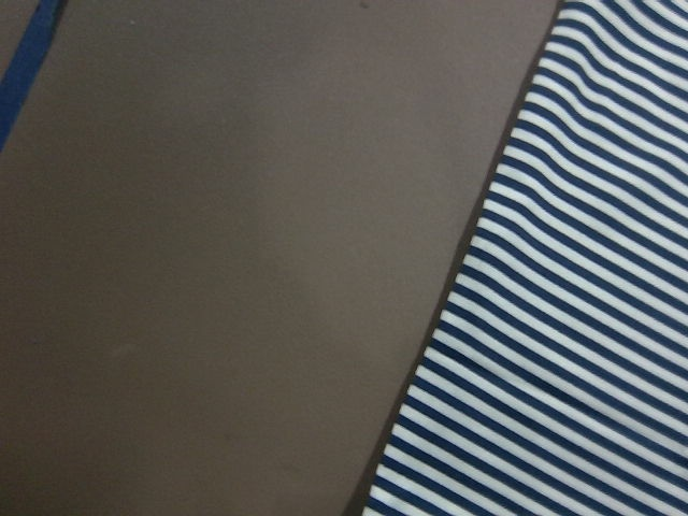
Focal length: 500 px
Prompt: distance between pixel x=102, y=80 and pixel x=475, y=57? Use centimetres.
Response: 12.4 centimetres.

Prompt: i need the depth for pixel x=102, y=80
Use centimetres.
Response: 16.6 centimetres.

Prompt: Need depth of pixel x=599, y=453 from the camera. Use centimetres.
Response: 15.8 centimetres.

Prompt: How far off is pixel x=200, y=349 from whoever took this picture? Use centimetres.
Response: 15.9 centimetres.

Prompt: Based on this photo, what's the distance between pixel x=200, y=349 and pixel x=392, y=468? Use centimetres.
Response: 7.1 centimetres.

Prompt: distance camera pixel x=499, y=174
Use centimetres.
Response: 16.3 centimetres.

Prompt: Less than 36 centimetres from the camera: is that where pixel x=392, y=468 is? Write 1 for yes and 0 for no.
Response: 1

